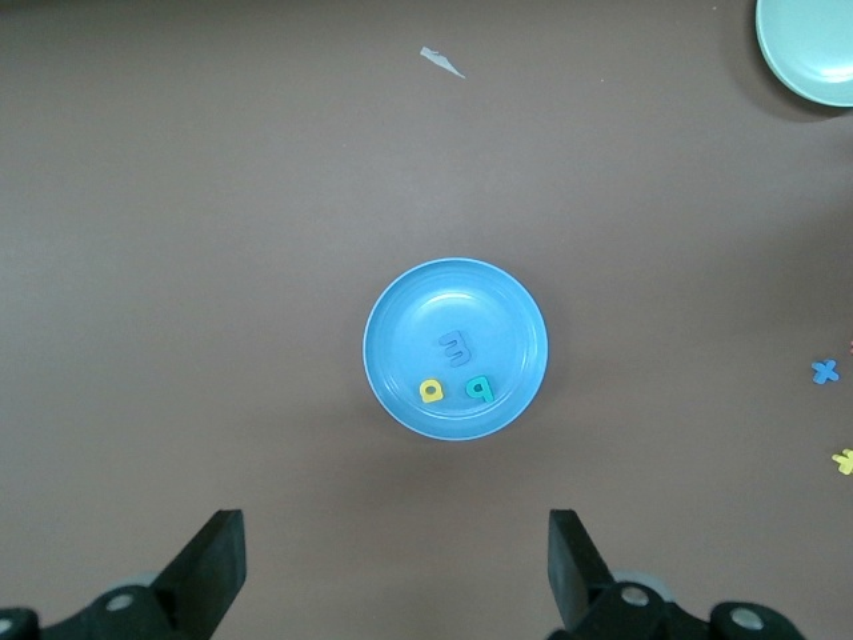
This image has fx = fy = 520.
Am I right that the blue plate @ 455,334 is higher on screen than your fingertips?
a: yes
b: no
a: yes
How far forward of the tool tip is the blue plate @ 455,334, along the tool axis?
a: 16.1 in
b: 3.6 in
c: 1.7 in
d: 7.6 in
a: 16.1 in
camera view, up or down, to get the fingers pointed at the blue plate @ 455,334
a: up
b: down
a: up
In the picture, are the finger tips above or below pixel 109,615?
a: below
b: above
b: above
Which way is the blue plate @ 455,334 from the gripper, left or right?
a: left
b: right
b: right
